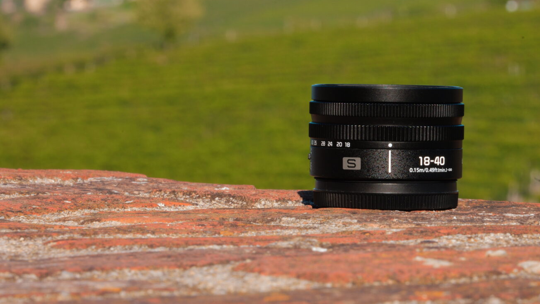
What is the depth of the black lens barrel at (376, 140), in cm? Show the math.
Endpoints: (309, 147), (462, 147)
Real size ~ 6.7 cm
Size in the image = 462 - 309 = 153 px
Focal length ~ 3650 px
Distance from the camera = focal length * real size / size in the image = 3650 * 6.7 / 153 = 159.8 cm
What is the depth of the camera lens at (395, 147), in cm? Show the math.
Endpoints: (308, 135), (463, 135)
Real size ~ 6.8 cm
Size in the image = 463 - 308 = 155 px
Distance from the camera = focal length * real size / size in the image = 3650 * 6.8 / 155 = 160.1 cm
